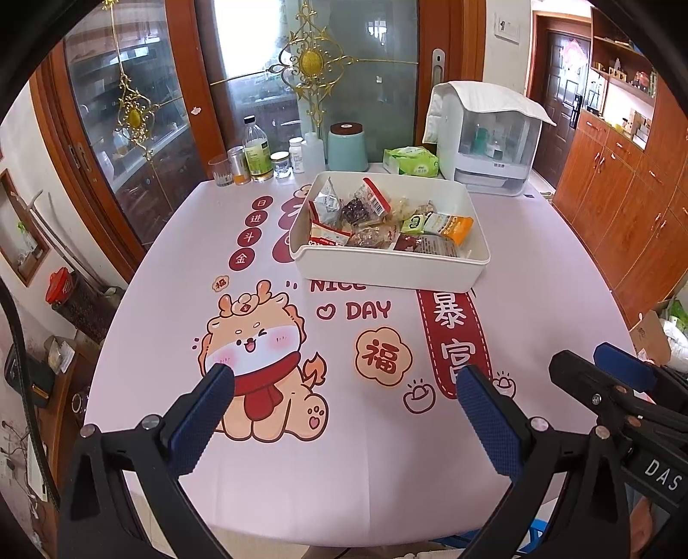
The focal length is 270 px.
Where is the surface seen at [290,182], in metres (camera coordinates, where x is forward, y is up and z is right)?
(0.685, 0.306, -0.145)

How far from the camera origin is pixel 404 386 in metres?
0.332

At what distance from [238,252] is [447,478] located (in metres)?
0.537

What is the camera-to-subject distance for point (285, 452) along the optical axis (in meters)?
0.283

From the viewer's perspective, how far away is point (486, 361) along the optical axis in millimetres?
341

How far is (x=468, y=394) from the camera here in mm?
96

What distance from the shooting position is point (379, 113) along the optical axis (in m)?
0.647

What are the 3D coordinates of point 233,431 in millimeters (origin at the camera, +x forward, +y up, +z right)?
(299, -189, -147)

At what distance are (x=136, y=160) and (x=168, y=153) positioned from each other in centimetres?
16.4

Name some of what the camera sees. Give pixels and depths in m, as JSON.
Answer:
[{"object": "tissue pack", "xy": [411, 160], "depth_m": 0.620}, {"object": "tray", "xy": [387, 271], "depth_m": 0.401}]

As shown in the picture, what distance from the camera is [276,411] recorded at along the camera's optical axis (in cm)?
31.8

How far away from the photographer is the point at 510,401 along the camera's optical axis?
74 mm

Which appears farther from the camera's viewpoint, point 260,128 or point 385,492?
point 260,128

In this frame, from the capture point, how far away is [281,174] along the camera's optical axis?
703mm

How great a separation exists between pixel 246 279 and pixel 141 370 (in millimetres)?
264

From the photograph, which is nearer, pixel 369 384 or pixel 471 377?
pixel 471 377

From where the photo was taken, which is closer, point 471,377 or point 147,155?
point 471,377

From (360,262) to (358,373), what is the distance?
16.2cm
